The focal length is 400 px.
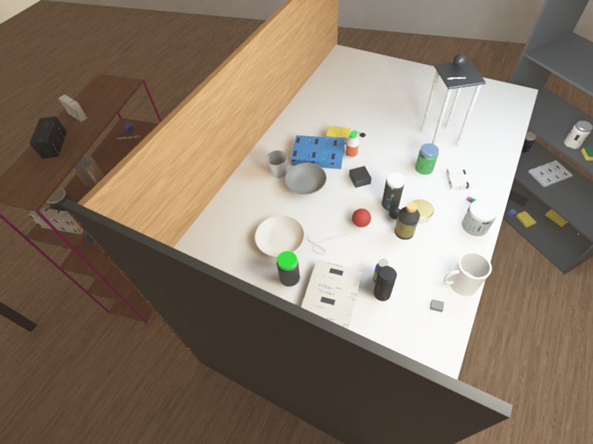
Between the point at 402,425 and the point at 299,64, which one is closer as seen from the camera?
the point at 402,425

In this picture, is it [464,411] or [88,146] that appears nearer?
[464,411]

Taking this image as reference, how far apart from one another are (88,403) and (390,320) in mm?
1531

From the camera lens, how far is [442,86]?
1.77 m

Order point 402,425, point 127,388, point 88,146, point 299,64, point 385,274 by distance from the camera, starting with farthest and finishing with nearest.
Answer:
point 127,388, point 299,64, point 88,146, point 385,274, point 402,425

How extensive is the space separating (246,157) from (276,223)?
362 mm

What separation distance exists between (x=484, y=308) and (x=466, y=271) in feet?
3.05

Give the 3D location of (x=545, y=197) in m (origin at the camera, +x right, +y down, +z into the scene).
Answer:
(1.262, -0.122, 2.009)

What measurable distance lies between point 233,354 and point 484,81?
1233mm

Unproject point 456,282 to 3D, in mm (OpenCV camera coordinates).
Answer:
(471, 178, 1167)

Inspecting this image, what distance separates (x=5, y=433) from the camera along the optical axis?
1796 millimetres

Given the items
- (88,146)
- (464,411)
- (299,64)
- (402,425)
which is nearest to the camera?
(464,411)

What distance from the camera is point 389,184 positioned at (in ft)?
4.22

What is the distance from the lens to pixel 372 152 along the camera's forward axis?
1.56 meters

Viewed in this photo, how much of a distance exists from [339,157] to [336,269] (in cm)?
48.4

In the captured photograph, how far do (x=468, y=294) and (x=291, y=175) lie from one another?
72.9 cm

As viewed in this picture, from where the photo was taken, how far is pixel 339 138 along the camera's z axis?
1.57m

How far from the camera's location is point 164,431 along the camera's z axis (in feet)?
5.78

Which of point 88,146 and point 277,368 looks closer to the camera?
point 277,368

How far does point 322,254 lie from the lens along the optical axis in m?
1.30

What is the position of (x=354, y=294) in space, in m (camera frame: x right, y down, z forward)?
(0.173, 0.215, 1.179)

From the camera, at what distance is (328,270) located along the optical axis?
4.037 ft

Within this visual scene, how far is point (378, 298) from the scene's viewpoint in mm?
1185
